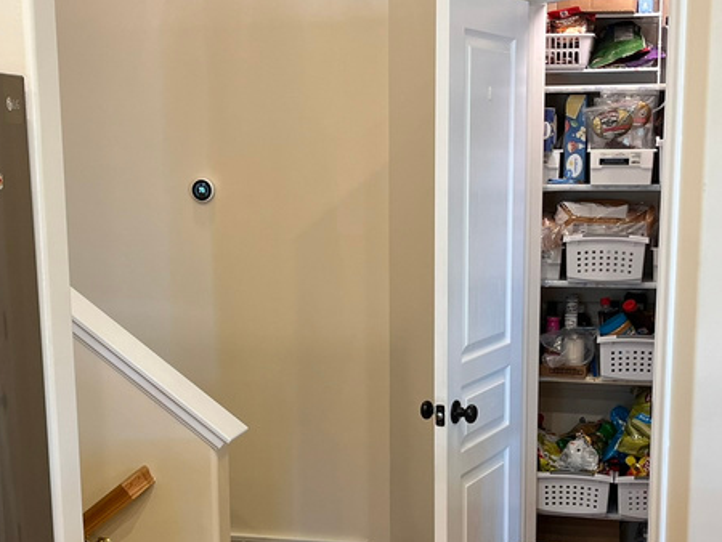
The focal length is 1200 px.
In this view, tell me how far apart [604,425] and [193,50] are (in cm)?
208

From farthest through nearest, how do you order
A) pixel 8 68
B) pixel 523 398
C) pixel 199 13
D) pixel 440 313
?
pixel 199 13 → pixel 523 398 → pixel 440 313 → pixel 8 68

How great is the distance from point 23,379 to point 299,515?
2.50 meters

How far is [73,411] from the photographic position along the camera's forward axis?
236cm

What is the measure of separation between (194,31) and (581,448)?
207cm

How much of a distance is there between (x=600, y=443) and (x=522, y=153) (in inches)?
54.4

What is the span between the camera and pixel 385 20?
426 centimetres

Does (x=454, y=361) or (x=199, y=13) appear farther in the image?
(x=199, y=13)

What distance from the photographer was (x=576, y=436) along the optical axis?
14.7 ft

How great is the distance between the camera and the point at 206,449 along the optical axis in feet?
10.9

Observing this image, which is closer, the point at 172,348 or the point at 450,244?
the point at 450,244

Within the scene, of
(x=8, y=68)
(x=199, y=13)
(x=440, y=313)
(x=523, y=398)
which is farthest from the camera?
(x=199, y=13)

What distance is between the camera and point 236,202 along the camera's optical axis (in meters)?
4.48

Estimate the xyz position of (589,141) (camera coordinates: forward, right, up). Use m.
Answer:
(4.31, 0.80, 0.44)

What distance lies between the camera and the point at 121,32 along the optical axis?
4.52 m

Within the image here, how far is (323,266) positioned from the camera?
439 centimetres

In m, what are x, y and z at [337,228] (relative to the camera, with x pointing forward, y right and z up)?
(4.37, -0.09, 0.15)

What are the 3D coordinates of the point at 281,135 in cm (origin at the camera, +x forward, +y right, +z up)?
(440, -29, 48)

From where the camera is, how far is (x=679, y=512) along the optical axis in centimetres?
313

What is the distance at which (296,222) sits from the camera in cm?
441

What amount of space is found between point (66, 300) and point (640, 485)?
263 cm

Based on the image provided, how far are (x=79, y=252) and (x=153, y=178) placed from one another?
422 millimetres

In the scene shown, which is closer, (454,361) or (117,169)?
(454,361)
